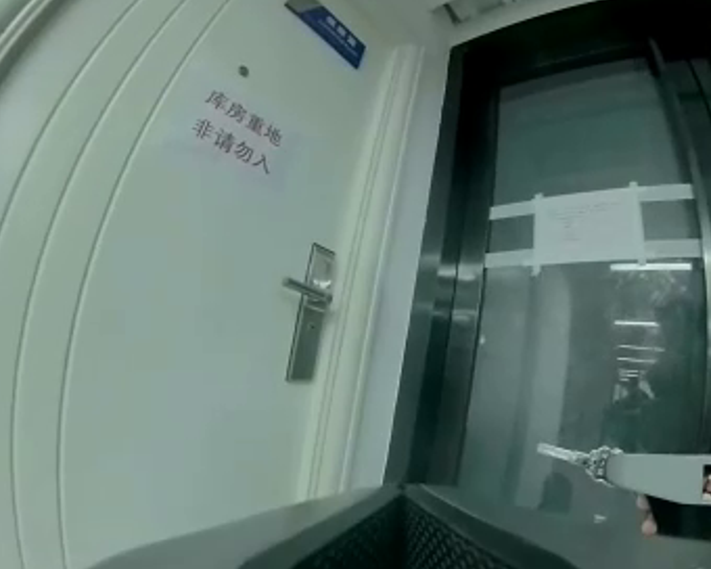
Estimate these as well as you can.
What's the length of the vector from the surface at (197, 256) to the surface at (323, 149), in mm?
429 mm
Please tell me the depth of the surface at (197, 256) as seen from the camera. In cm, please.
59.3 cm
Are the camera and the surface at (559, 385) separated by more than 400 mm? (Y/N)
Y
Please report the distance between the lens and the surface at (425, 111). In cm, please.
112.8 cm
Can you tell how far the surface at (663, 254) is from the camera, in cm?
62.3 cm
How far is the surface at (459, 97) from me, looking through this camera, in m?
1.193 m
